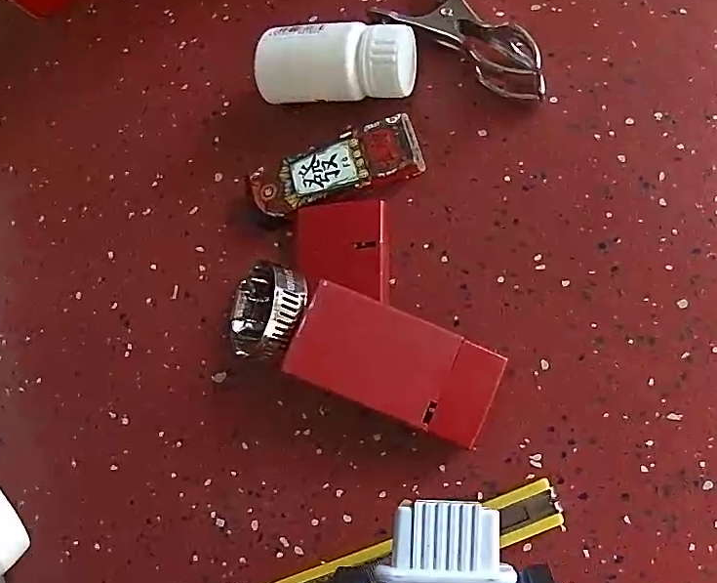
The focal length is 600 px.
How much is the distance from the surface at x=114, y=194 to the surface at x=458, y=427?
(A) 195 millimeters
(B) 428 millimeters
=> (A) 195 millimeters
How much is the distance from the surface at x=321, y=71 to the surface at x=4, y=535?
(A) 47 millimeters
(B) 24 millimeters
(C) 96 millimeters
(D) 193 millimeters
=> (D) 193 millimeters
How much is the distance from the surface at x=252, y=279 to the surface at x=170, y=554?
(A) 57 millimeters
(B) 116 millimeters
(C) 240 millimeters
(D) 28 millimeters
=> (B) 116 millimeters
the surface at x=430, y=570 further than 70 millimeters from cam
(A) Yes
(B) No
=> (A) Yes
